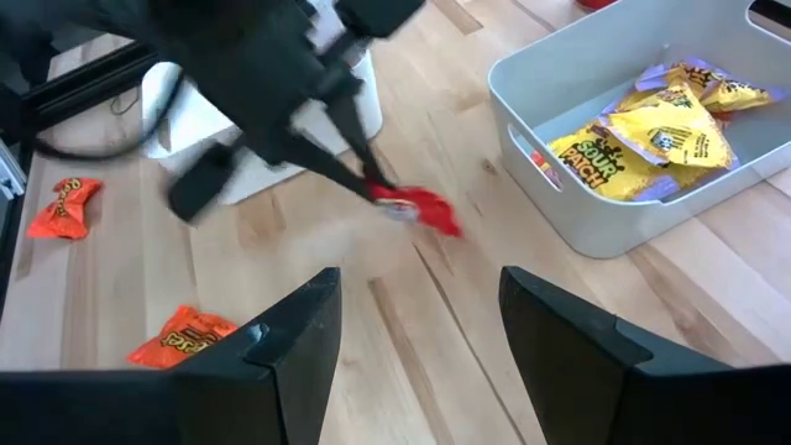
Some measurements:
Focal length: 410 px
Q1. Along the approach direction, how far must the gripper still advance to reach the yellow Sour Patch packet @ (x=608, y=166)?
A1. about 16.9 cm

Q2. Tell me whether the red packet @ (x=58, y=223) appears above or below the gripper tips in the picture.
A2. above

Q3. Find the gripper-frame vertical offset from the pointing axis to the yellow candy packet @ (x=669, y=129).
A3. up by 2.1 cm

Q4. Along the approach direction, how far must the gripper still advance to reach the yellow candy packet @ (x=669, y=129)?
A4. about 15.5 cm

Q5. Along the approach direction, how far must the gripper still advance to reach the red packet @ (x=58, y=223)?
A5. about 26.4 cm

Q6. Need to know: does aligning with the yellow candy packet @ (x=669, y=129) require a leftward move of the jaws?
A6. no

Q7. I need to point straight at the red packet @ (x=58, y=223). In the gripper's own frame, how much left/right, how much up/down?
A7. left by 33.6 cm, down by 8.3 cm

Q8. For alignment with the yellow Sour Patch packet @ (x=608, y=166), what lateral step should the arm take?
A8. right by 13.2 cm

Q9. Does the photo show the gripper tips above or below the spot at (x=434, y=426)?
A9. above

